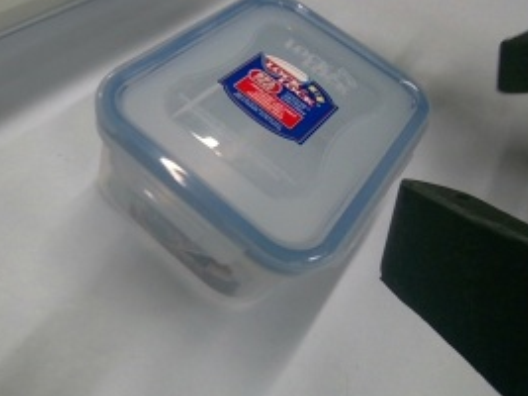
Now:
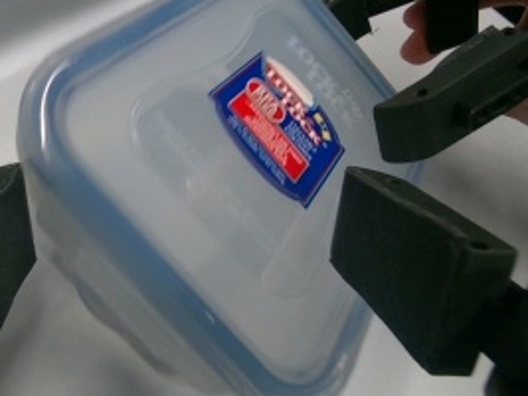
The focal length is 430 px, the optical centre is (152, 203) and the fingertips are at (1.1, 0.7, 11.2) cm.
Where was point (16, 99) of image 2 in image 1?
[93, 101]
